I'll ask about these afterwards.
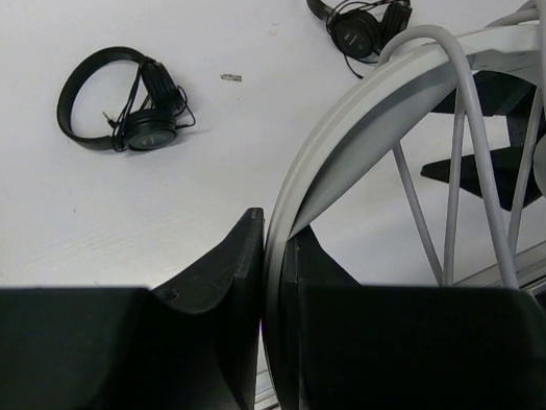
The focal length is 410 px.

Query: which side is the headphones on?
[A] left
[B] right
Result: B
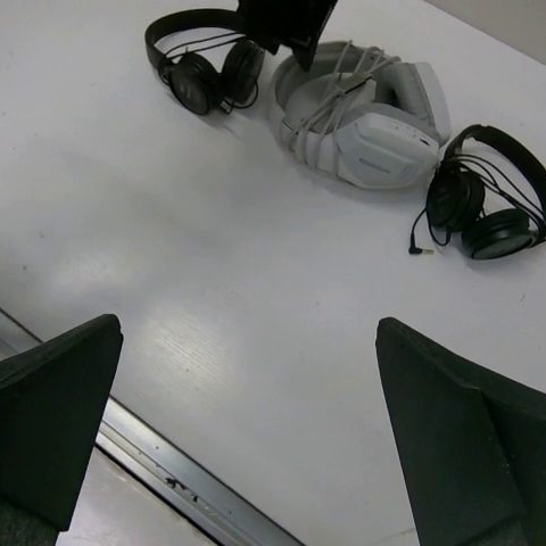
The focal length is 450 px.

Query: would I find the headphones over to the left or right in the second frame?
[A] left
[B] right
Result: B
